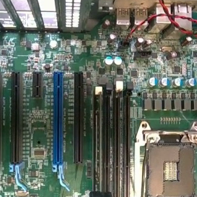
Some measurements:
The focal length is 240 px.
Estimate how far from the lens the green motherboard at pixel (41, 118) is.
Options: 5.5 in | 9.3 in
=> 9.3 in
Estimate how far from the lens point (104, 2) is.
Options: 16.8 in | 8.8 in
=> 8.8 in
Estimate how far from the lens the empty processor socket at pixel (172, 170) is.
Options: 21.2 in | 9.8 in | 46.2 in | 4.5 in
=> 9.8 in
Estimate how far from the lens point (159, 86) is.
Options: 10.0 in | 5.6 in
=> 10.0 in
